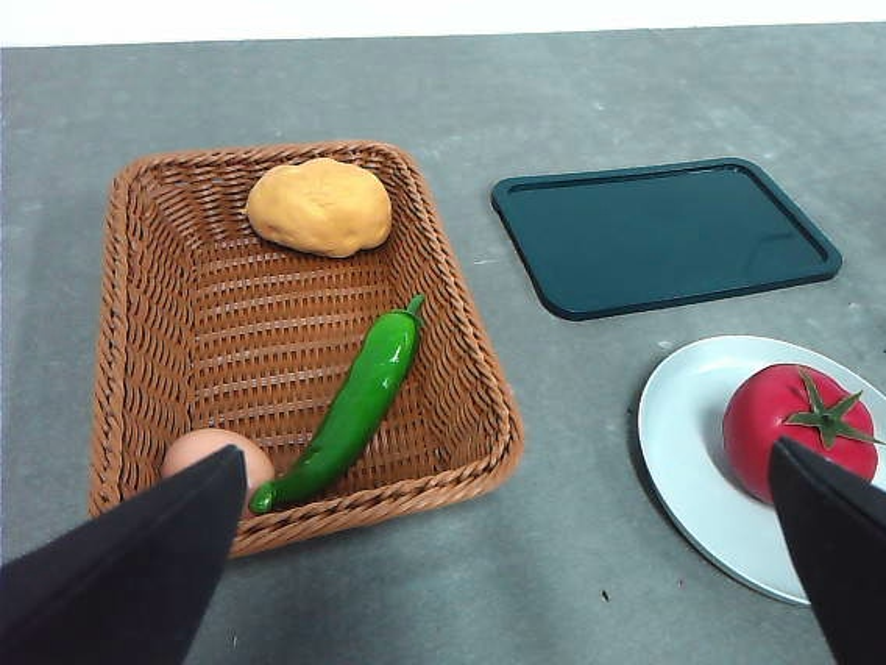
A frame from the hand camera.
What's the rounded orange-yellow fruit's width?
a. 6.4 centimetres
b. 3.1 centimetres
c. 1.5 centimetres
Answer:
a
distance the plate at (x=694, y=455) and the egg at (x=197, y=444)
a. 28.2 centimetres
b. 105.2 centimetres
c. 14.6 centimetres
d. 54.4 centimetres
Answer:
a
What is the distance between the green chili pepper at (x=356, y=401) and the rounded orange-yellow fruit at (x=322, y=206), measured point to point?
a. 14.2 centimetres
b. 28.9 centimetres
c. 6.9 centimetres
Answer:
a
